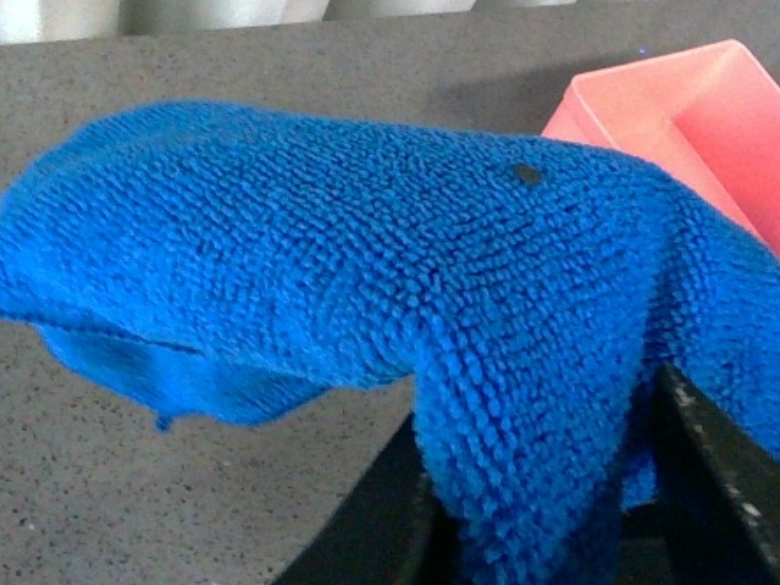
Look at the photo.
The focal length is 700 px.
<question>How far sideways must you move the gripper to be aligned with the towel near (220, 260)?
A. 44 millimetres to the right
B. 44 millimetres to the left</question>
<answer>B</answer>
